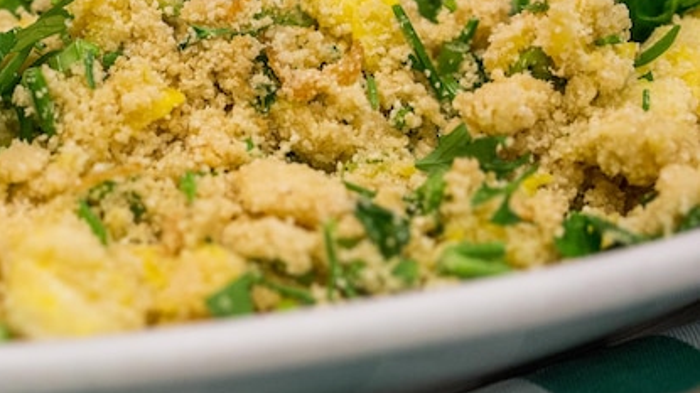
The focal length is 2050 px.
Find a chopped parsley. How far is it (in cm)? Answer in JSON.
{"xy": [425, 61], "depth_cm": 37.7}
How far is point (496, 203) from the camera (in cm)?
34.1
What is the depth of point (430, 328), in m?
0.304
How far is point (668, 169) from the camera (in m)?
0.342
